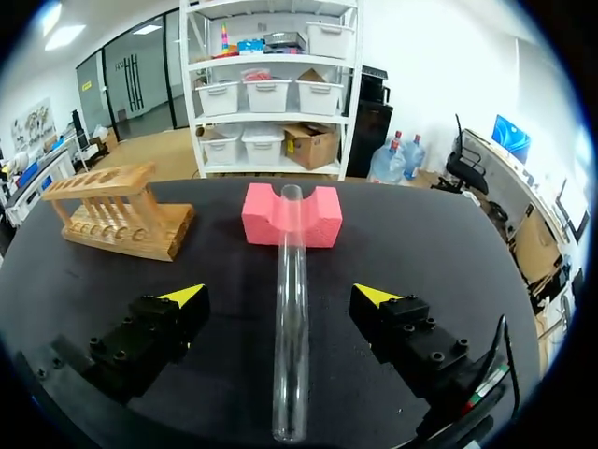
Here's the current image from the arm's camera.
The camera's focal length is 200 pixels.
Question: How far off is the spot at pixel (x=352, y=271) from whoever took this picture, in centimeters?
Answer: Approximately 16.0 cm.

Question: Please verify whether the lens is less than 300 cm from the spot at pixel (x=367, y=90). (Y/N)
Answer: Y.

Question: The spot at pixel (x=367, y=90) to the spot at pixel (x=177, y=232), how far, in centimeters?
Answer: Approximately 173.1 cm.

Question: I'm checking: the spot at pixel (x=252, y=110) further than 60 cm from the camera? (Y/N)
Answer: Y.

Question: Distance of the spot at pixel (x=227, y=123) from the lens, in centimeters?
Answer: Approximately 147.7 cm.

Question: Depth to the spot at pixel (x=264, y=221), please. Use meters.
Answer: Approximately 0.162 m.

